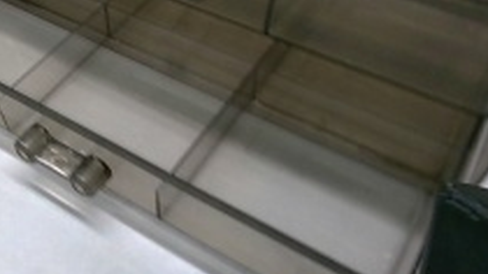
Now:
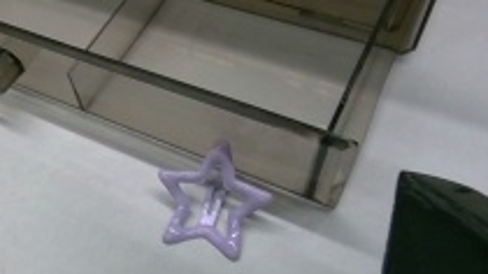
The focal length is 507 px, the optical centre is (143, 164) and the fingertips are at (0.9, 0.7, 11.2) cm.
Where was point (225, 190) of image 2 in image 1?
out of view
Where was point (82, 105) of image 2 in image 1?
[159, 213]
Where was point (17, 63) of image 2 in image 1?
[107, 171]
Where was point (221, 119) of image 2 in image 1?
[292, 256]
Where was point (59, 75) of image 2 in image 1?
[144, 187]
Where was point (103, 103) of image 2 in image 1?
[178, 214]
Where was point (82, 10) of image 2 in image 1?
[158, 115]
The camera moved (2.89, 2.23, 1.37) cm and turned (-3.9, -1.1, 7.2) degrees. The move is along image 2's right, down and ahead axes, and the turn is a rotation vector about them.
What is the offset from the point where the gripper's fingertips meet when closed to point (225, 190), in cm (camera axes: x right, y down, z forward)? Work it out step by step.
Same point in image 1: out of view, so can't triangulate
Depth ~ 13.6 cm
Right of the camera = (x - centre x) * depth / focal length = (225 - 143) * 13.6 / 507 = 2.2 cm
Down from the camera = (y - centre y) * depth / focal length = (190 - 164) * 13.6 / 507 = 0.7 cm
From the fingertips = (right, down, depth) - fingertips = (2.2, 0.7, 13.6) - (0.9, 0.7, 11.2) = (1.3, 0.0, 2.4) cm
Between the fingers? no
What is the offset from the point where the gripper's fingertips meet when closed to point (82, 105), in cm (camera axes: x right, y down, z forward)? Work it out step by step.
Same point in image 1: (159, 213)
Lens distortion: small
With the camera's turn undone = (159, 213) rotated by (3.9, 1.1, -7.2) degrees = (172, 175)
Parallax in x = 172 - 82 = 90 px
Pixels from centre = 172 - 143 = 29 px
Depth = (focal length * move right - pixels from centre * move ahead) / parallax = (507 * 2.89 - 29 * 1.37) / 90 = (1465.23 - 39.73) / 90 = 1425.5 / 90 = 15.8 cm
Right of the camera = (x - centre x) * depth / focal length = (82 - 143) * 15.8 / 507 = -1.9 cm
Down from the camera = (y - centre y) * depth / focal length = (105 - 164) * 15.8 / 507 = -1.8 cm
From the fingertips = (right, down, depth) - fingertips = (-1.9, -1.8, 15.8) - (0.9, 0.7, 11.2) = (-2.8, -2.5, 4.6) cm
Between the fingers? no
